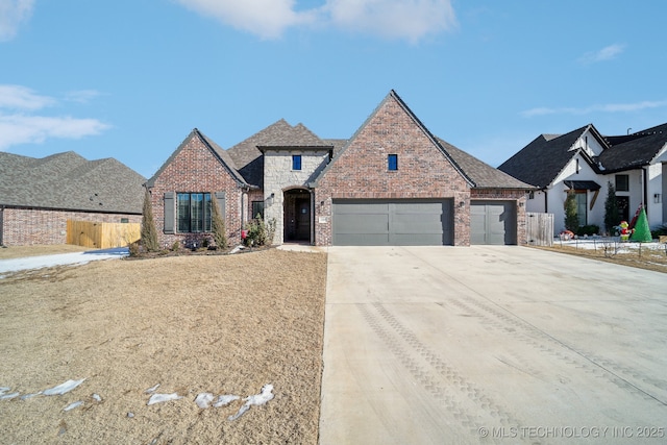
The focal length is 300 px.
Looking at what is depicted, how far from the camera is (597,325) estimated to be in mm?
4879

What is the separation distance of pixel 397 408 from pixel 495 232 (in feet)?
50.9

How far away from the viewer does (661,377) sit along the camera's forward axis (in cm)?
340

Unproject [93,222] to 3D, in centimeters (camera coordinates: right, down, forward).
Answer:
(-1712, 0, 2105)

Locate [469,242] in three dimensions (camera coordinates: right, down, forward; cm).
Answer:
(698, 102, 1516)

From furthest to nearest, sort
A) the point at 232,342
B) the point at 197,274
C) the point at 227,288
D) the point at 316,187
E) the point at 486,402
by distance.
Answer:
the point at 316,187 → the point at 197,274 → the point at 227,288 → the point at 232,342 → the point at 486,402

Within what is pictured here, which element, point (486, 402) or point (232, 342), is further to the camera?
point (232, 342)

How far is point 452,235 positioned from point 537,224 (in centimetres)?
517

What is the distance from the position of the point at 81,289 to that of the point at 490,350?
9326mm

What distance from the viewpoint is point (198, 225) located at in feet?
49.4

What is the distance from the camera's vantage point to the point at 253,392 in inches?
119

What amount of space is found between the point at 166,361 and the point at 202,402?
1204 mm

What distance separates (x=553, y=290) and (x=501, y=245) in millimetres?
9547

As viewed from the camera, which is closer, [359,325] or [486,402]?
[486,402]

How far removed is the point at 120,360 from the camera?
385 cm

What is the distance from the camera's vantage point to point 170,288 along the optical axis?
7.27m

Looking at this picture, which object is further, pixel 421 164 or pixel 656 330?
pixel 421 164

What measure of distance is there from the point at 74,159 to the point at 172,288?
30.4 m

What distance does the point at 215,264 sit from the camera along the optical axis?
32.7ft

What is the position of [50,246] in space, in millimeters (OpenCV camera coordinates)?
(-18562, 1572, 19375)

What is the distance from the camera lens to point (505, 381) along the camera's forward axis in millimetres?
3264

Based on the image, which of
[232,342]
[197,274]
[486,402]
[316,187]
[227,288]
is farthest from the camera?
[316,187]

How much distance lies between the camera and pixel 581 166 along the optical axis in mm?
22438
